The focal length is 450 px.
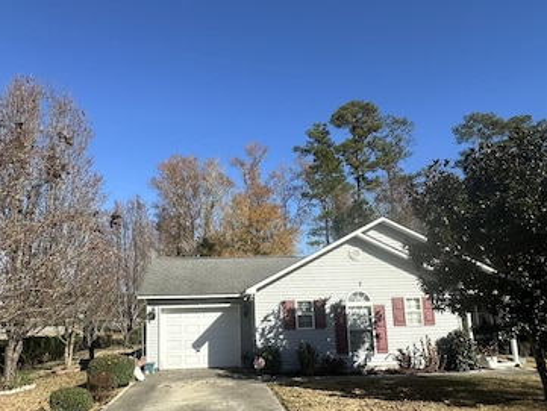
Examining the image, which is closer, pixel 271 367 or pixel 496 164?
pixel 496 164

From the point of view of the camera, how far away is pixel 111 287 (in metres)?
18.6

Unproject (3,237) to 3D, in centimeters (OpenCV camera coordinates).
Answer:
(-384, 46, 617)

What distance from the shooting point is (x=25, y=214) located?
32.6 ft

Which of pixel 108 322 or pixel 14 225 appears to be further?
pixel 108 322

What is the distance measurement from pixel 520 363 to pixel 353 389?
287 inches

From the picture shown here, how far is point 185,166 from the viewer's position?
1324 inches

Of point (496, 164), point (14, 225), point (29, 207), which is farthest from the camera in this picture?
point (29, 207)

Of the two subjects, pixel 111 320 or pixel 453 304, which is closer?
pixel 453 304

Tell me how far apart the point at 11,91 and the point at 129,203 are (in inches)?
736

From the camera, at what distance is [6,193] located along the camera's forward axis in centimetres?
640

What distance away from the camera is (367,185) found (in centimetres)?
3164

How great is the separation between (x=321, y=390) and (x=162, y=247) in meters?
25.0

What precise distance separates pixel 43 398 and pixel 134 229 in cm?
2203

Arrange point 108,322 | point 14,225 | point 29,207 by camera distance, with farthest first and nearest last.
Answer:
point 108,322
point 29,207
point 14,225

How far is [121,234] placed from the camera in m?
30.7

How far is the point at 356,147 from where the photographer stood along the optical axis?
31.9m

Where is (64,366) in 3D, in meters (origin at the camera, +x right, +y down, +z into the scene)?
(-8.96, 6.88, 18.16)

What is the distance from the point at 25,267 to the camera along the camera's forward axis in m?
7.12

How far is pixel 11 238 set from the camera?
611 cm

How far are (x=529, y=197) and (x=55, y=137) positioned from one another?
14.4 meters

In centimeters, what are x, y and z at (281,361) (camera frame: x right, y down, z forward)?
(22, 506, 1418)

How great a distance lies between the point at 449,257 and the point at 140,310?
13.8 metres
